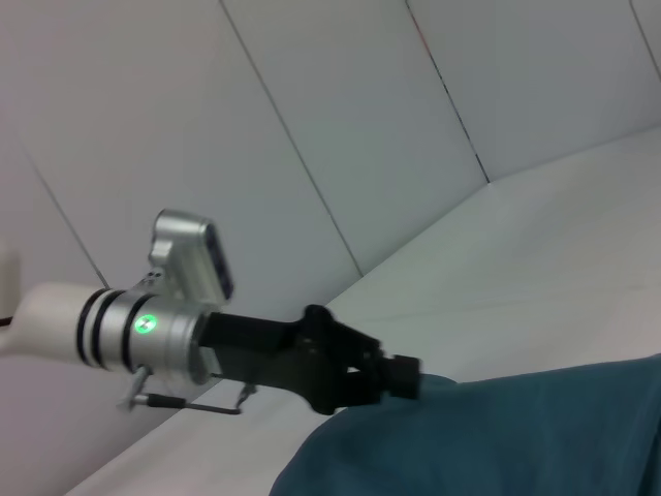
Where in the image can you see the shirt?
[495, 444]

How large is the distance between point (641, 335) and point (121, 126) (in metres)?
0.785

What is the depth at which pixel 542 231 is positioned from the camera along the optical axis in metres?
0.836

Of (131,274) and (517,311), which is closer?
(517,311)

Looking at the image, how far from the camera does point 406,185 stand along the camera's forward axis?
1.241 m

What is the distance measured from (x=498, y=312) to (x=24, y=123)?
2.285 ft

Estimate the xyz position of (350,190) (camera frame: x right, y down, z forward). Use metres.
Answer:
(0.027, -0.113, 1.171)

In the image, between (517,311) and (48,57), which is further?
(48,57)

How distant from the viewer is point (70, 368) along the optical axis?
2.869 feet

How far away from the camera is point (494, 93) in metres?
1.253

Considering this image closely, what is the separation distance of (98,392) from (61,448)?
0.085 m

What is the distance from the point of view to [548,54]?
1.140 m

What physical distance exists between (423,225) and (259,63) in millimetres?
442

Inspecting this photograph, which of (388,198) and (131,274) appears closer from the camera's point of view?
(131,274)

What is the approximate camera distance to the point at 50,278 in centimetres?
88.1

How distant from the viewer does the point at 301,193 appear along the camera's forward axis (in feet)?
3.655

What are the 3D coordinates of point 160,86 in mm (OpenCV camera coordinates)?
(-280, -262, 1003)

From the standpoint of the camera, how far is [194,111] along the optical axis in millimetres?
1028
